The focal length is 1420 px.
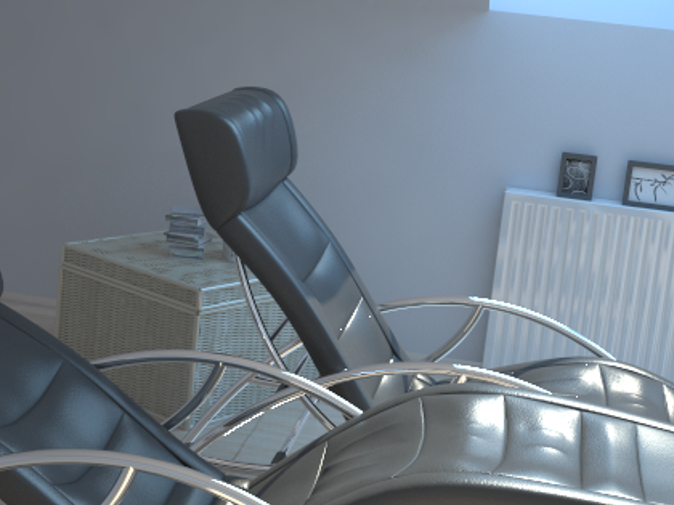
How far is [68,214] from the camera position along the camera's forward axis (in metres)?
6.18

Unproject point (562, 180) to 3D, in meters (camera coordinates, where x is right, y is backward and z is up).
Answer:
(0.91, -5.75, 0.29)

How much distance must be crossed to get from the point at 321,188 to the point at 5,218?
4.67 feet

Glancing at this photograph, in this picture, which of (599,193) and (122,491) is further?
(599,193)

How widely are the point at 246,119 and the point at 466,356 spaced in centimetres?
238

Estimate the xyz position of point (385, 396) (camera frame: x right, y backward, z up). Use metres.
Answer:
(0.14, -4.18, -0.42)

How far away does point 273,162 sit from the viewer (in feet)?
13.8

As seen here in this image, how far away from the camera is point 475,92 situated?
579 centimetres

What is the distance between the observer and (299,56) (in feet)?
19.3

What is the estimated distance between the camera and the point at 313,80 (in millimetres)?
5886

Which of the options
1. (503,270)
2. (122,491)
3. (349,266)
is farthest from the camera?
(503,270)

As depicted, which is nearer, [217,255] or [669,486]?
[669,486]

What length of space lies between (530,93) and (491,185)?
0.41 m

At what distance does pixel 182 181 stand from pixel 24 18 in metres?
0.97

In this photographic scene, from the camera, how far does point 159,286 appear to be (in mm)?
4995

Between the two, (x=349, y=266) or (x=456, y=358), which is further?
(x=456, y=358)

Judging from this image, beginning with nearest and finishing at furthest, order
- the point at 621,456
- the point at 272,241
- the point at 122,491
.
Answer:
1. the point at 122,491
2. the point at 621,456
3. the point at 272,241

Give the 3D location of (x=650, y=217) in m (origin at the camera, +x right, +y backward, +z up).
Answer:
(1.24, -5.65, 0.14)

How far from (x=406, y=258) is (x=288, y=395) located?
7.30 feet

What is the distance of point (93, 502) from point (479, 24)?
10.4 ft

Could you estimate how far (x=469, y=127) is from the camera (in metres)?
5.82

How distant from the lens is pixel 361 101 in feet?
19.3

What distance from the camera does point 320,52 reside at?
19.2 ft
